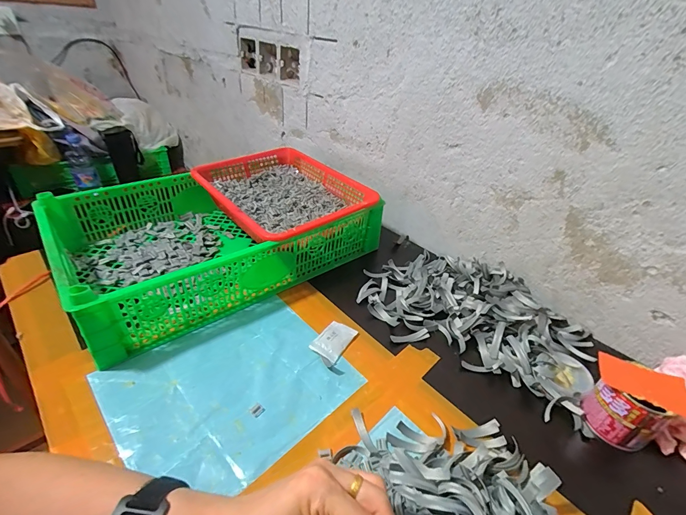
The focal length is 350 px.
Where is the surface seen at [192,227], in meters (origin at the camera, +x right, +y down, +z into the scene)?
(-0.278, -0.056, 0.642)

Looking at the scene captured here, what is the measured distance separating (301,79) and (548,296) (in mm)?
668

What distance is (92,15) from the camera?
1324 millimetres

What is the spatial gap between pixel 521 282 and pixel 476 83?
31.7 cm

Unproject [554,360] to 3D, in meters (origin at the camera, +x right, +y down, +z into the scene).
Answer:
(0.275, 0.134, 0.450)

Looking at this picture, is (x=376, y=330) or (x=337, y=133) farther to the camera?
(x=337, y=133)

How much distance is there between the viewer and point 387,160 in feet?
2.234

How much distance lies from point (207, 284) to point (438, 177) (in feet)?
1.371

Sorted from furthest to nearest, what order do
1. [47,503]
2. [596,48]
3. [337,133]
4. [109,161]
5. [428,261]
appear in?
[109,161]
[337,133]
[428,261]
[596,48]
[47,503]

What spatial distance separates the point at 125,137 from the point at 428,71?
103.6 centimetres

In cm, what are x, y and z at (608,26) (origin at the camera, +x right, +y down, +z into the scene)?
(29.9, -26.0, 39.1)

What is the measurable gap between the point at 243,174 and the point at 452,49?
0.432 meters

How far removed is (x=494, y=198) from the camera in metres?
0.555

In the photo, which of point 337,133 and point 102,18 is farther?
point 102,18

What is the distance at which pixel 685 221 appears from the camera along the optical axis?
15.84 inches

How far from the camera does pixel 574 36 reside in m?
0.415

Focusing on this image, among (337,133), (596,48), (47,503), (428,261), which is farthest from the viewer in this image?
(337,133)

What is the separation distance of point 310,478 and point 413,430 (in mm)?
176

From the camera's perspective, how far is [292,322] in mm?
491

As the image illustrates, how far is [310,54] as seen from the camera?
72.5 cm

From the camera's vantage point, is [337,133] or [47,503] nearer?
[47,503]

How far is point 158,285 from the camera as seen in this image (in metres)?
0.399

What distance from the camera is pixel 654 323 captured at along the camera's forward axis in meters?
0.458
